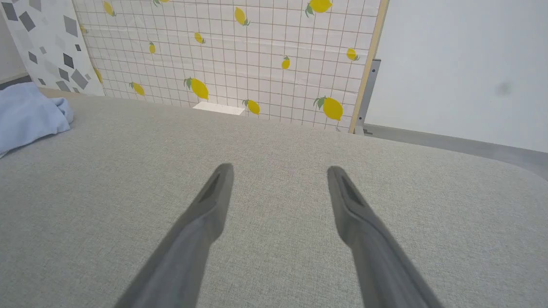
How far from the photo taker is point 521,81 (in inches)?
34.72

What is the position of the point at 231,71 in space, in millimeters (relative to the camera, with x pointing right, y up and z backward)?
(-174, 338, -973)

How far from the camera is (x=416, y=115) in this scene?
1063 millimetres

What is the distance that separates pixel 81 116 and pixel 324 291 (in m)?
0.541

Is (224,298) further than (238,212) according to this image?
No

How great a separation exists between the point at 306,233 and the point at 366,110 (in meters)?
0.961

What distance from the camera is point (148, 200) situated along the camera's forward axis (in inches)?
11.43

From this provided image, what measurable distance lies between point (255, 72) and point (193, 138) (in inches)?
24.47

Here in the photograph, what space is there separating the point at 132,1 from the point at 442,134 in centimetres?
144.1

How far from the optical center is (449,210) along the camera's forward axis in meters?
0.306

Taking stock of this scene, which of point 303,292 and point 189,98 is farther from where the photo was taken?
point 189,98

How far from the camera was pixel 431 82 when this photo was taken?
3.181ft

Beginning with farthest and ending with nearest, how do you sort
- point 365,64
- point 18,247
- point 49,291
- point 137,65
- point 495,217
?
1. point 137,65
2. point 365,64
3. point 495,217
4. point 18,247
5. point 49,291

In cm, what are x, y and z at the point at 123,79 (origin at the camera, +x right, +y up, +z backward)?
(-73.0, 36.2, -113.2)

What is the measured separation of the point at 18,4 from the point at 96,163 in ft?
4.559

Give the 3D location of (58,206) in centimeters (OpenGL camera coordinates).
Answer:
(-26.0, -6.3, -27.8)

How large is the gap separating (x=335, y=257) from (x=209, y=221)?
0.655 feet

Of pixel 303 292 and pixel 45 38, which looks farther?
pixel 45 38

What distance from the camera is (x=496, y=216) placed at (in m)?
0.306

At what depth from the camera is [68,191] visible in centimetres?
29.8

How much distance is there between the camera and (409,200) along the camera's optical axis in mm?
315

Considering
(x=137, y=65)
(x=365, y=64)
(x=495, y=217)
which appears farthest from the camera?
(x=137, y=65)

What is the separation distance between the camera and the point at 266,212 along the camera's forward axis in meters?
0.285
